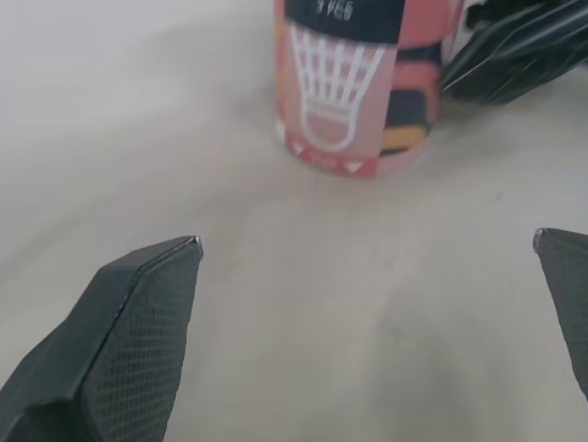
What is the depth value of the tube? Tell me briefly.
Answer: Along the camera's viewing axis, the tube is 15 cm out.
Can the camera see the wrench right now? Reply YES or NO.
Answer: NO
